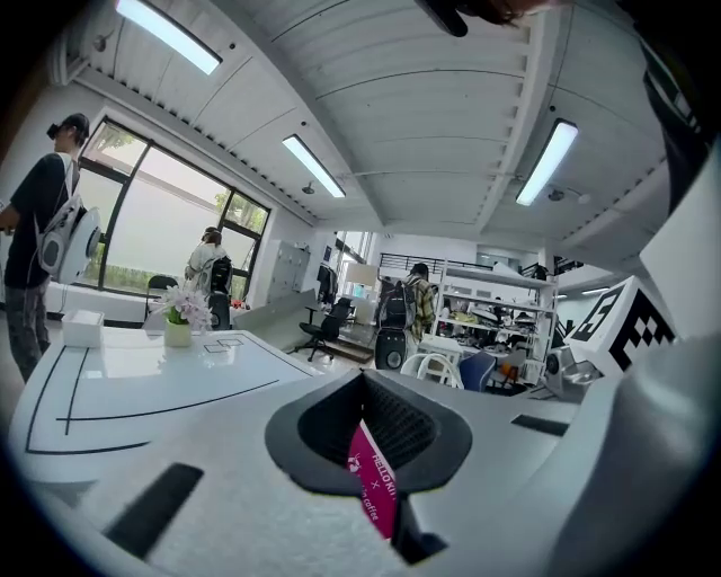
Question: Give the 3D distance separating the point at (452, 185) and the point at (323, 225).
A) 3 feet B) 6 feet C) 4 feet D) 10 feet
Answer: D)

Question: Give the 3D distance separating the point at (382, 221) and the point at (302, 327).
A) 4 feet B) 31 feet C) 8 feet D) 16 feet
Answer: C)

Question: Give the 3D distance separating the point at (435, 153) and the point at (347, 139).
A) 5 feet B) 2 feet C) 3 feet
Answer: C)

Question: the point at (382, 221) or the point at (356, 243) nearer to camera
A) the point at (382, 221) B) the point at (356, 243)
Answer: A)

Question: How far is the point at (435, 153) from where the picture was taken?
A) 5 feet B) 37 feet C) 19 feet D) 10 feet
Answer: A)

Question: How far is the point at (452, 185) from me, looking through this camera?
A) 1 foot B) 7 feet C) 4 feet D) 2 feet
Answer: B)

